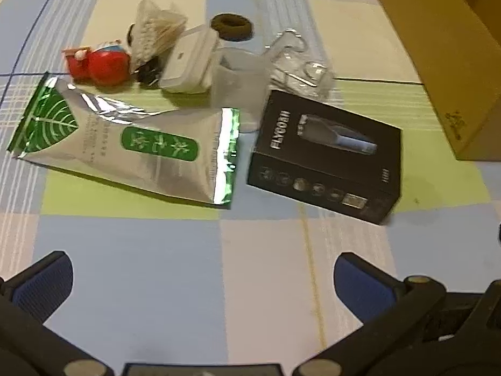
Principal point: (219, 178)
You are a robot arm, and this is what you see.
Determine the vector, in m, from the camera's origin to the red toy, with components along x right, y down, z forward.
Answer: (-0.098, -0.091, 0.376)
